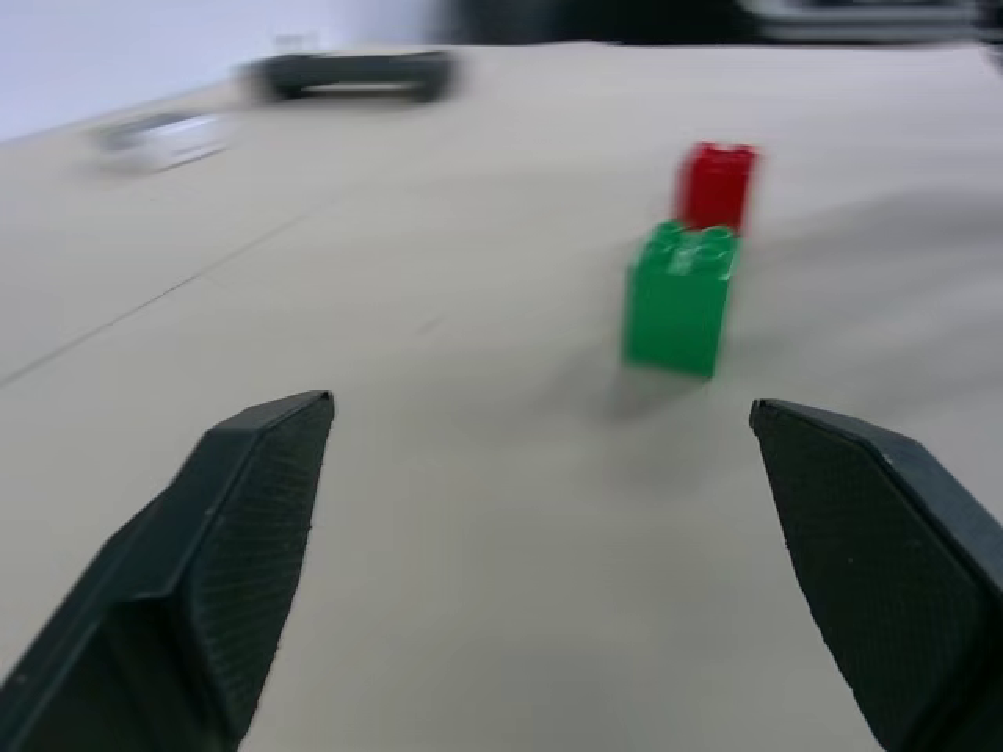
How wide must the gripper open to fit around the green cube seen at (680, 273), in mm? 32 millimeters
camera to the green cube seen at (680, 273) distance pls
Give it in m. 0.201 meters
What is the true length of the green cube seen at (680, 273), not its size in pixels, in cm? 4.8 centimeters
